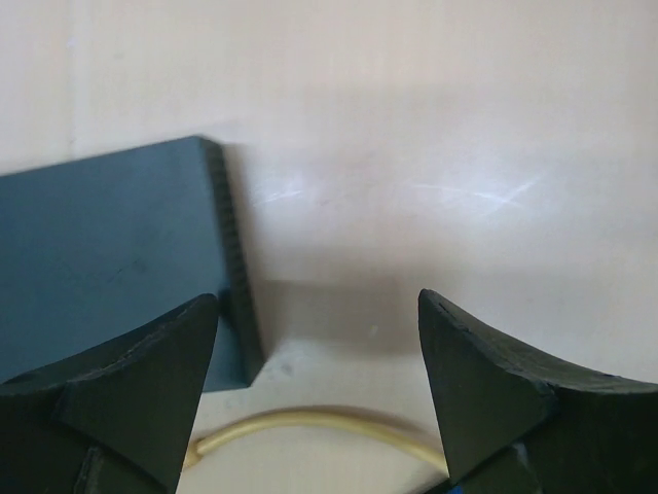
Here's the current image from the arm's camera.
How far back from the lens is the point at (90,463)? Measure in metres. Digits only.
0.072
Where along the depth axis is the point at (102,107), counting from the camera? Measure in metres. Digits only.
0.178
I'd like the distance from the camera to the point at (206,206). Measure in metres. Digits only.
0.153
How far apart, point to point, are the point at (233,145) and the point at (90,463)? Measure in metres. Digits only.
0.131
How far away does the point at (291,56) sit from the point where this was shot? Measure in metres. Digits only.
0.168
